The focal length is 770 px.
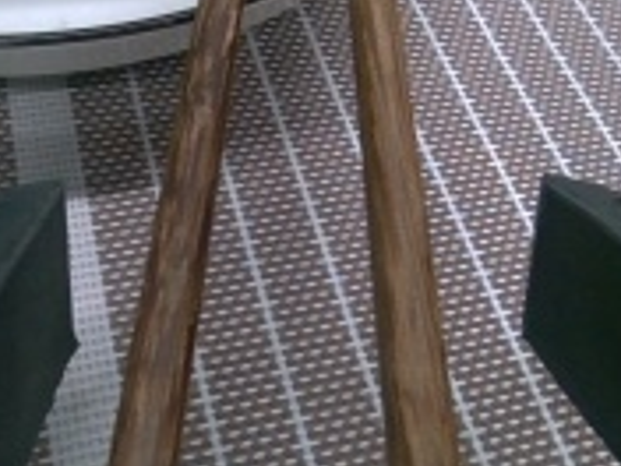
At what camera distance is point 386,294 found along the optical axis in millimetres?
86

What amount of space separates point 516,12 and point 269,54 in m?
0.058

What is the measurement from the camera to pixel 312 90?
150 mm

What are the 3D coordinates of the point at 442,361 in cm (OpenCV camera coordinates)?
(1.3, 1.3, 8.3)

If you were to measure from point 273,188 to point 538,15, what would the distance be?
0.256 feet

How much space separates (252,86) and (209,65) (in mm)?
65

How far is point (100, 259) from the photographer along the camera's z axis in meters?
0.123

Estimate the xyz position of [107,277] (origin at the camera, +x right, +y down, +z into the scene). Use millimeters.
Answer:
(-33, 7, 122)

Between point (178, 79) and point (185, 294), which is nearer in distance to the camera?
point (185, 294)

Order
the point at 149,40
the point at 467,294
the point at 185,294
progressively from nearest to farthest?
the point at 185,294 < the point at 149,40 < the point at 467,294

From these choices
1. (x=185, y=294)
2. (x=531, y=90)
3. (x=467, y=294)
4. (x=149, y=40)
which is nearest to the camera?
(x=185, y=294)

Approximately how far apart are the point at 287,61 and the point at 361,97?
0.055 meters

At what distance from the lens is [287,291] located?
12.7 centimetres

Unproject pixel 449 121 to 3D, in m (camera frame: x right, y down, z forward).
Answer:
(0.027, -0.022, 0.152)

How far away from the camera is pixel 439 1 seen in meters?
0.169

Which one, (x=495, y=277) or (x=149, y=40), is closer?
(x=149, y=40)

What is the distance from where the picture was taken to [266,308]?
0.125 metres

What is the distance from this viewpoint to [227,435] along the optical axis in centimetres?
11.4

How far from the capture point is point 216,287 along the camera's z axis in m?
0.125

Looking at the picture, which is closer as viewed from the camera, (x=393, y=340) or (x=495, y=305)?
(x=393, y=340)

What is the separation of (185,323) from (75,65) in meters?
0.064

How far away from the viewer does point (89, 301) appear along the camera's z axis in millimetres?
119

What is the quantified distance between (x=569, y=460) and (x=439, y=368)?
0.172 feet
